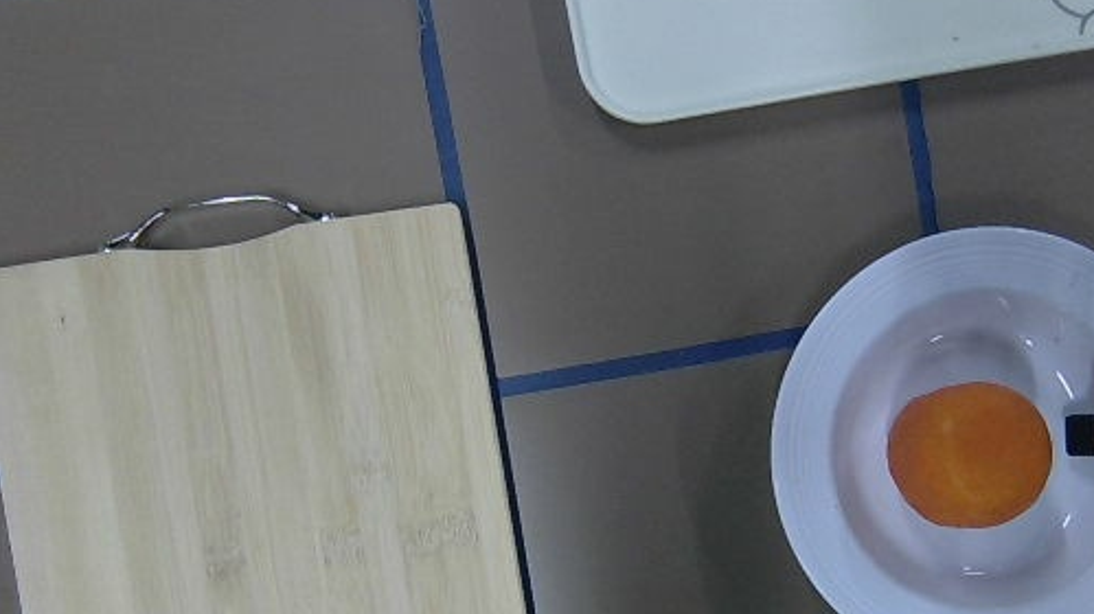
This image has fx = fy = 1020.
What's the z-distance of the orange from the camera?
46.4 cm
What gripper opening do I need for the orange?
7.6 cm
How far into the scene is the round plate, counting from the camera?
50.8 cm
